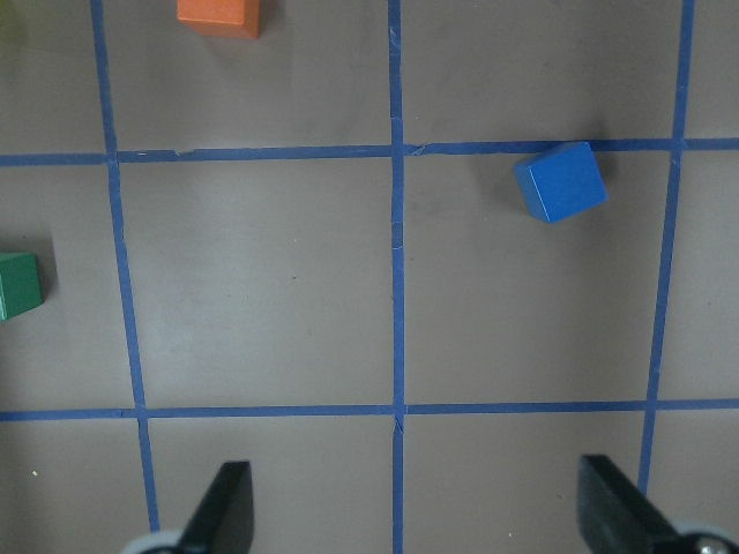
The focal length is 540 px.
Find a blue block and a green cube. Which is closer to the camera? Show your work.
Blue block: at (560, 181), depth ≈ 41.1 cm
Green cube: at (19, 274), depth ≈ 45.8 cm
Depths: 41.1 < 45.8
Closer: blue block
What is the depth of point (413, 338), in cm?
49.4
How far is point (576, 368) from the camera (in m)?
0.498
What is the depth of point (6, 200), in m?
0.470
